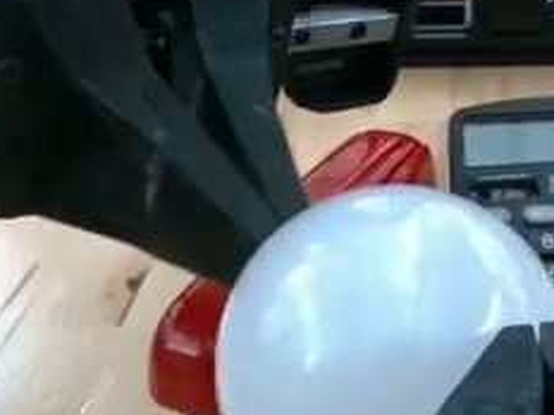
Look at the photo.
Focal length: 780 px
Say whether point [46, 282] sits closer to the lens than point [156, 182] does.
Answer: nope
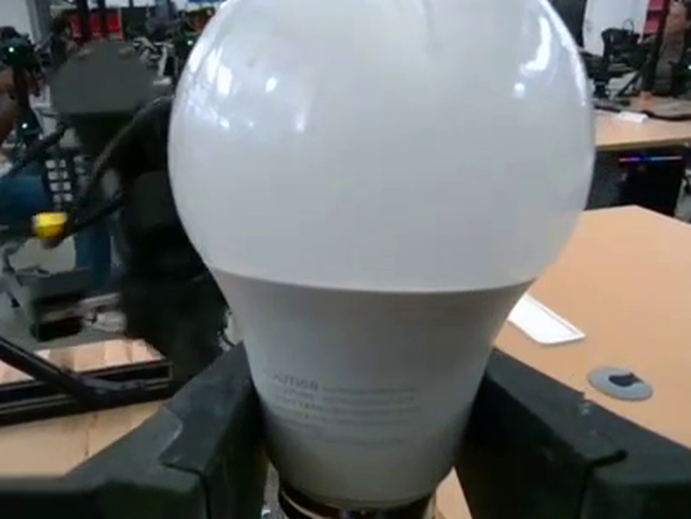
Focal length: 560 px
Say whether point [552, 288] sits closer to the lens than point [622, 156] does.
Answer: yep
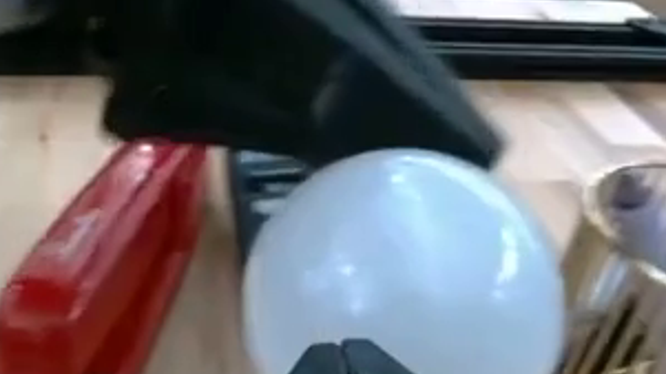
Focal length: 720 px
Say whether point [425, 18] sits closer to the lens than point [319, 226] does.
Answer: nope
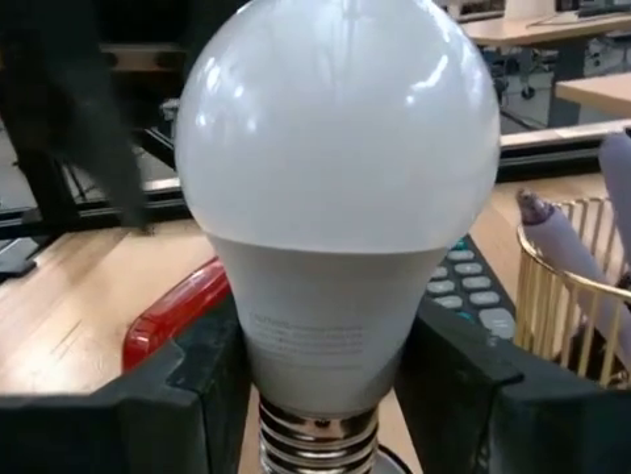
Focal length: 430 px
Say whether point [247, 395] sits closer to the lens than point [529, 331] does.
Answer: yep
